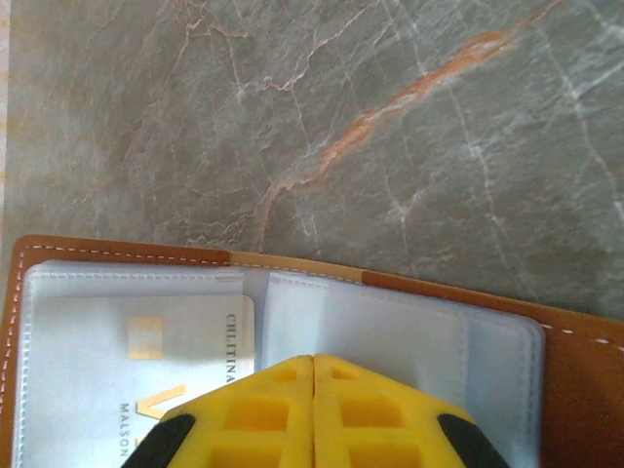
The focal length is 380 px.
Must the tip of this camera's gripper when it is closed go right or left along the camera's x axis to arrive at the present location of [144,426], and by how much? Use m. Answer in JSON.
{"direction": "left", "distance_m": 0.044}

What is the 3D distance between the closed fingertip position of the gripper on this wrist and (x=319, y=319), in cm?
1.3

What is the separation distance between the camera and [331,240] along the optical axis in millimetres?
104

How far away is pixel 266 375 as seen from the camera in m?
0.079

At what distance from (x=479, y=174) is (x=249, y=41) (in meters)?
0.096

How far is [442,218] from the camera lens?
83 millimetres

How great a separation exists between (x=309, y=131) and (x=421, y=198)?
1.65 inches

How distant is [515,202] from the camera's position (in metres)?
0.073

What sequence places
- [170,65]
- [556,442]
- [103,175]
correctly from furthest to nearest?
[103,175], [170,65], [556,442]

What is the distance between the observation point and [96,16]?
247 millimetres

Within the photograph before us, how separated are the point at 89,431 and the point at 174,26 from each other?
16.2cm

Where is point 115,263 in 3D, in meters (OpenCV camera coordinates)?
(-0.053, 0.009, 0.100)

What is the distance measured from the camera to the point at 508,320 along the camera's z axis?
0.069 meters

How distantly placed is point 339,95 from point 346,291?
53 millimetres

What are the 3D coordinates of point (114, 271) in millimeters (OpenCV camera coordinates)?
(-52, 10, 97)

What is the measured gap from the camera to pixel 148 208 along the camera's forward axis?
0.183 metres

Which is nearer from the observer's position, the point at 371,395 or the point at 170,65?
the point at 371,395

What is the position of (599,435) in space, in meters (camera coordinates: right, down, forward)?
(0.046, 0.033, 0.061)

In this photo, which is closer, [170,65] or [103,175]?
[170,65]

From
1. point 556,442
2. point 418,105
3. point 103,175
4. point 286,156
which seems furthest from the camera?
point 103,175

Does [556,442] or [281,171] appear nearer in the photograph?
[556,442]

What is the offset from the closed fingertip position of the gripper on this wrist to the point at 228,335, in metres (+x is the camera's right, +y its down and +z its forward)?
(-0.024, -0.006, 0.011)

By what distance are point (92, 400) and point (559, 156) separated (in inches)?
4.61

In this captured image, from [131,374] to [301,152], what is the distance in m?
0.075

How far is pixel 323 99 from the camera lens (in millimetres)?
108

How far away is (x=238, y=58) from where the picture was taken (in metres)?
0.137

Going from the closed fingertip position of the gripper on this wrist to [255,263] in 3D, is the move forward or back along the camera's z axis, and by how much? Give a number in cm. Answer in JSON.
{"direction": "forward", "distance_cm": 2.9}
